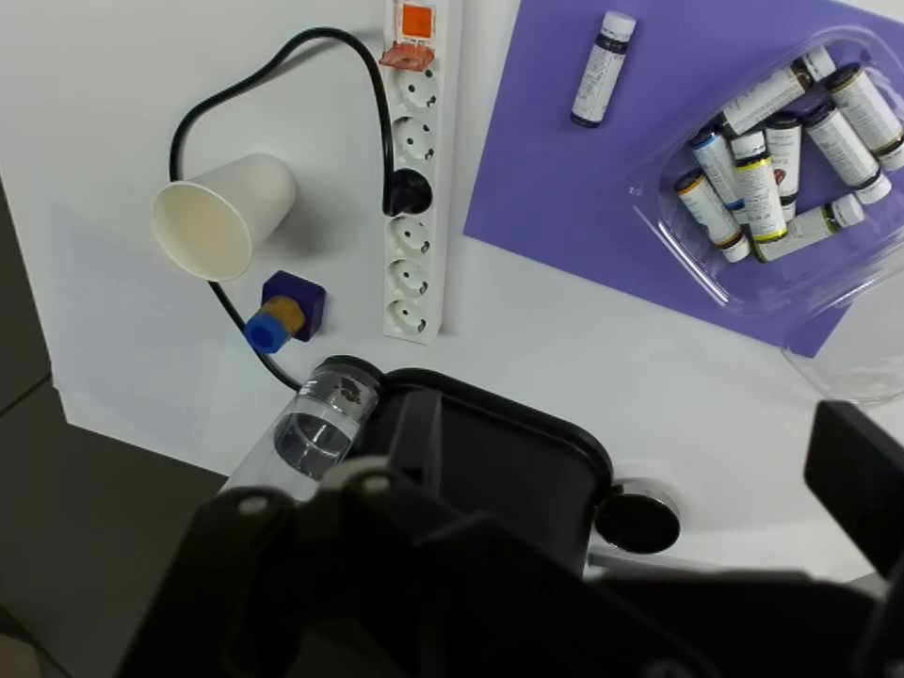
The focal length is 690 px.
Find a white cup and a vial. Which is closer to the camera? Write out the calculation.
White cup: pixel (221, 210), depth ≈ 57.3 cm
Vial: pixel (862, 104), depth ≈ 47.0 cm
Compare the depths: 47.0 < 57.3
Closer: vial
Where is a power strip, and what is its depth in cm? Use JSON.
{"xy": [418, 34], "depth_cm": 50.5}
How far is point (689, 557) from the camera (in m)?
0.80
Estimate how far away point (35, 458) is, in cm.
135.3
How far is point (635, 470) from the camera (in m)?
0.74
